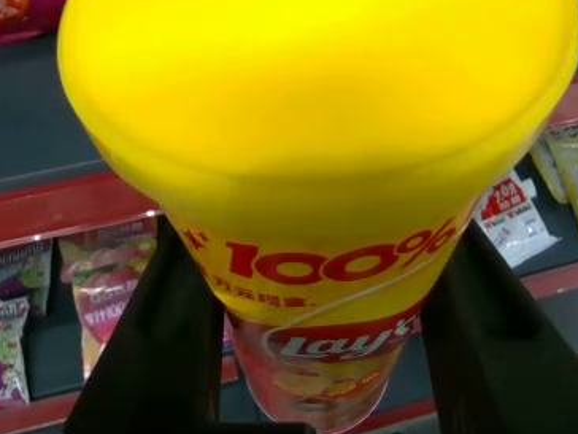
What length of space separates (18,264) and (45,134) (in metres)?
0.479

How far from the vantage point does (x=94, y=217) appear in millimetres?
350

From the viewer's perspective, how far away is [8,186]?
1.101 feet

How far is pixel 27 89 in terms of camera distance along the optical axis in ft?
1.299

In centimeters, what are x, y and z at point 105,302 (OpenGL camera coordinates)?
(-25.2, -11.7, -69.6)

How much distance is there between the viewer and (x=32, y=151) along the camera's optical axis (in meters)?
0.353

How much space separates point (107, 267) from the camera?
0.723m

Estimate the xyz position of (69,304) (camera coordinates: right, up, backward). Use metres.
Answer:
(-0.316, -0.125, -0.727)

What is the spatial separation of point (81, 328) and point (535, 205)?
712 mm

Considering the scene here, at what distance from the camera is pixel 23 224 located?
0.343 metres

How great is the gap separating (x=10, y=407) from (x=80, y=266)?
0.199 metres

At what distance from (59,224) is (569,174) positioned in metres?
0.774

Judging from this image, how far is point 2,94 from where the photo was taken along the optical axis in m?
0.393

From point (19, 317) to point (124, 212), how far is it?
440 mm

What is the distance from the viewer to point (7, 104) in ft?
1.266

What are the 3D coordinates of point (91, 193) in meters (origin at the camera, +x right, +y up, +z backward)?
(-0.134, 0.016, -0.341)

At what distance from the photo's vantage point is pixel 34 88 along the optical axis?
0.397 meters
